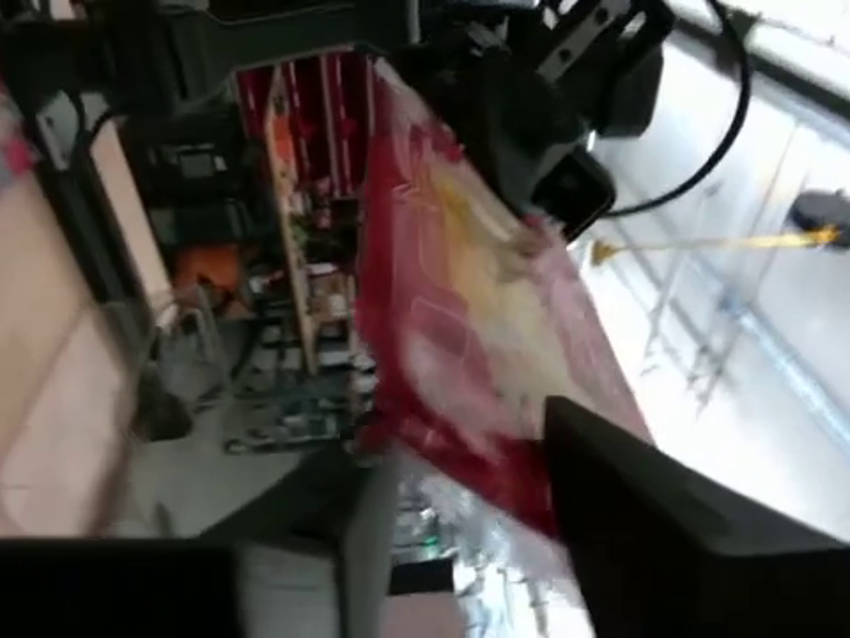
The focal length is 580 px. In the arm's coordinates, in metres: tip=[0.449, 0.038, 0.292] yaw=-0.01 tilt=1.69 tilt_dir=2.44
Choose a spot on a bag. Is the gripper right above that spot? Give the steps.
Bag: at (463, 303)
Where the gripper would land: (469, 419)
Gap right in the image ~ -0.022 m
Gap up in the image ~ -0.006 m (as if seen from straight overhead; perspective puts the point's pixel above the landing spot)
Image right, in the arm's axes = (cos(yaw), sin(yaw)) = (cos(-0.01), sin(-0.01)) = (1.000, -0.010)
Image up, in the arm's axes = (-sin(yaw), cos(yaw)) = (0.010, 1.000)
Move = gap right * image right + gap up * image up = -0.022 * (1.000, -0.010) + (-0.006) * (0.010, 1.000) = (-0.022, -0.006) m
Goal = tip + move = (0.449, 0.038) + (-0.022, -0.006) = (0.427, 0.032) m
Distance to move = sqrt((-0.022)**2 + (-0.006)**2) = 0.023 m
Lined up (within 0.02 m)? 0.023 >= 0.02, so no
